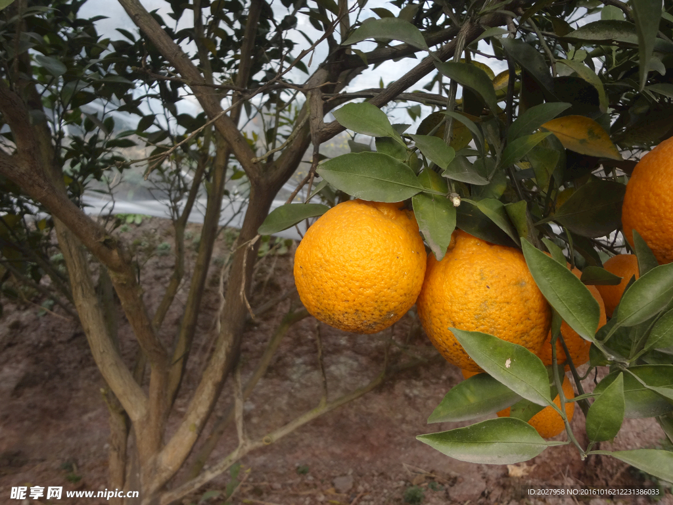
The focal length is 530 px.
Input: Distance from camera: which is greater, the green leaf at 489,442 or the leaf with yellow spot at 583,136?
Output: leaf with yellow spot
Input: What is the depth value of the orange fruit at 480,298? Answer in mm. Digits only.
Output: 309
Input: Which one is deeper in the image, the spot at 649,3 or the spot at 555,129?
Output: spot at 555,129
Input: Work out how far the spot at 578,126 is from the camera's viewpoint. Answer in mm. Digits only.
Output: 334
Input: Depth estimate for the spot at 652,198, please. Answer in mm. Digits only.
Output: 308
